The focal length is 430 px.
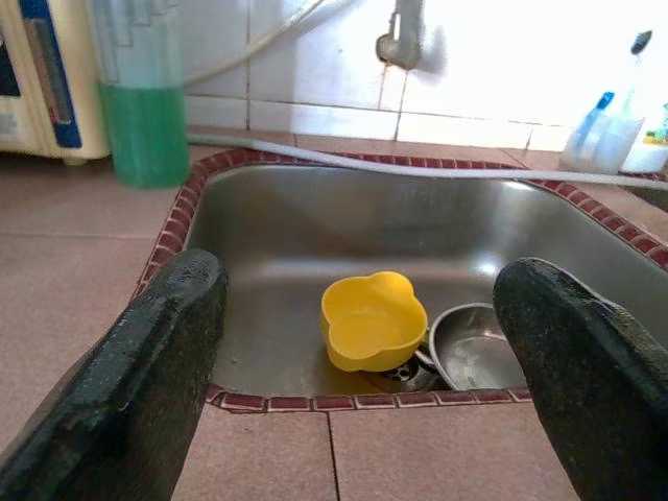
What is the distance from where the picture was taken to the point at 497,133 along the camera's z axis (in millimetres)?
560

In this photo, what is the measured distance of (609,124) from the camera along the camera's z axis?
0.468 m

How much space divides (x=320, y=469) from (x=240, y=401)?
46 mm

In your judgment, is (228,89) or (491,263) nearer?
(228,89)

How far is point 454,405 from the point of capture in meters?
0.193

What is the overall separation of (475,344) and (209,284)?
0.403 metres

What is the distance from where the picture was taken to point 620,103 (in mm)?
460

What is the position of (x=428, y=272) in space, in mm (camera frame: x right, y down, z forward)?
(113, 25, 531)

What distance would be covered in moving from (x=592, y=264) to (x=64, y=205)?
0.474 metres

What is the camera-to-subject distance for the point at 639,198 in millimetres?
466

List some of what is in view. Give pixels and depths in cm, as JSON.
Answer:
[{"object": "yellow bowl", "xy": [372, 319], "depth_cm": 44.1}]

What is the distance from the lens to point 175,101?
0.325 m

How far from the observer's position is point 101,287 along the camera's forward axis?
0.767 feet

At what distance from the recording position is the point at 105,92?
0.304m

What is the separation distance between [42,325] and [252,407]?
115mm

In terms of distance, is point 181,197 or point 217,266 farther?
point 181,197

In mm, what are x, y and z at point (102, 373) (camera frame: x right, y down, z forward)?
(-33, 17, 58)
